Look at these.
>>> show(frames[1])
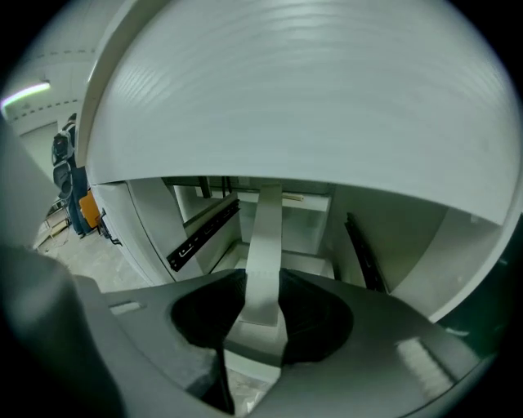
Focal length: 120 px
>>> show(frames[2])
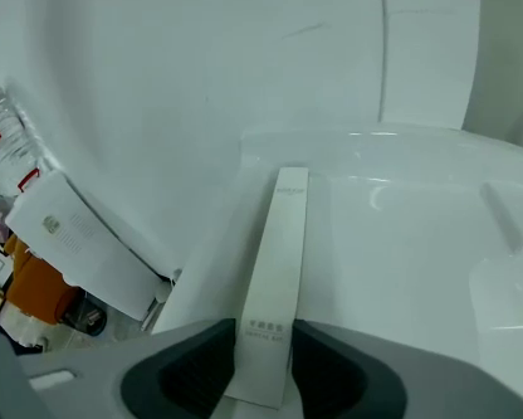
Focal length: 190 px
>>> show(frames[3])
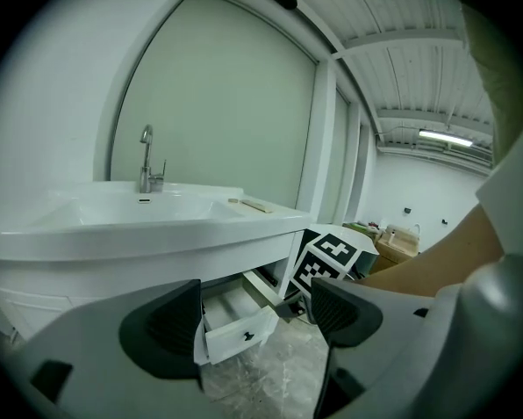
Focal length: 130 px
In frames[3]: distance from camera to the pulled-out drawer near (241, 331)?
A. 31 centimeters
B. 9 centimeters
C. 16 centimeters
A.
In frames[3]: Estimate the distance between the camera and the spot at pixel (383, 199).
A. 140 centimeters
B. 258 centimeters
B.
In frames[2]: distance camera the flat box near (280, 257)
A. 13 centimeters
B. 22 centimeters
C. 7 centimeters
A.
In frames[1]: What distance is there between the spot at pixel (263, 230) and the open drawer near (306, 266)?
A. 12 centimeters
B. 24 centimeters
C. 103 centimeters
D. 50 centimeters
B.
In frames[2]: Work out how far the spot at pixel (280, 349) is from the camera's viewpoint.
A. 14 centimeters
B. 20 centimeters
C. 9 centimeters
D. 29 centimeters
C.
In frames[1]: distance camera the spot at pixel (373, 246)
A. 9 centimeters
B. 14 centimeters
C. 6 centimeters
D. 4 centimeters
B.
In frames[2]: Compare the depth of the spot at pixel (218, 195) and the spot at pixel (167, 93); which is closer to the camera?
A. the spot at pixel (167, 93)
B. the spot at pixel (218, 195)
A.
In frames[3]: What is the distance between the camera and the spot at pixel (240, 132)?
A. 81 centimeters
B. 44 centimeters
A.
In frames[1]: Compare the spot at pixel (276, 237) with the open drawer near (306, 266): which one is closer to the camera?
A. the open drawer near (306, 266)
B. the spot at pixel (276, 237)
B.
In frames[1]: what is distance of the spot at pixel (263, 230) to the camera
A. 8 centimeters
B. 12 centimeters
B.
